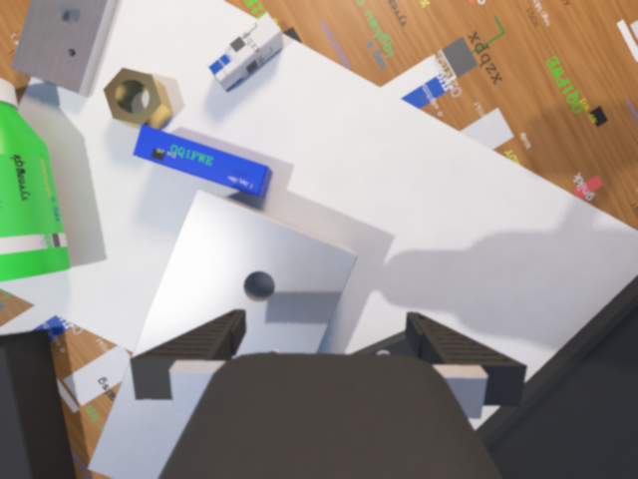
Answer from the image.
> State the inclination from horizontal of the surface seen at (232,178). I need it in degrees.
0 deg
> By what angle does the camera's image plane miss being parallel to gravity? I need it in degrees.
86 deg
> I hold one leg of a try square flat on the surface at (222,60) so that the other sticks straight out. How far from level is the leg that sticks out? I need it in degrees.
90 deg
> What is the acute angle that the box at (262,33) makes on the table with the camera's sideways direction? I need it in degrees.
39 deg
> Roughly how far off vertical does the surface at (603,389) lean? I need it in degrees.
90 deg
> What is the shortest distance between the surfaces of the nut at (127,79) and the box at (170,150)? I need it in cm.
0.5 cm
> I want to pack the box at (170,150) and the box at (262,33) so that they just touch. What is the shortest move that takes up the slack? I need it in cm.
4.1 cm
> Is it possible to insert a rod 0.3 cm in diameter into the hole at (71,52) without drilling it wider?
yes
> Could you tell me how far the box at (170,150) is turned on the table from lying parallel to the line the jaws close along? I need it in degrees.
17 deg
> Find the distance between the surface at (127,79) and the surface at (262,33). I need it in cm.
8.9 cm
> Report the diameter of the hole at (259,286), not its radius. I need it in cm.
1.7 cm
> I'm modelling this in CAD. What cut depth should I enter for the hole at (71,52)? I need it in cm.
0.5 cm
